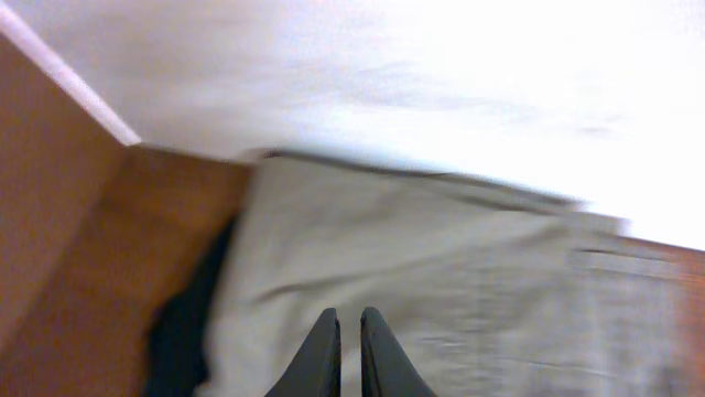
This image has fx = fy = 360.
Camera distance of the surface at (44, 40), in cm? 27.4 cm.
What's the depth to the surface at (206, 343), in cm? 26.3 cm.
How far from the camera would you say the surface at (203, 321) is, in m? 0.271 m.
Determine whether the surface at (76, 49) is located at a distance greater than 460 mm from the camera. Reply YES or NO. NO.
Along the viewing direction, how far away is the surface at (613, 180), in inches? 9.7 in.
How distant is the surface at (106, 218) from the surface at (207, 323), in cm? 18.4 cm.
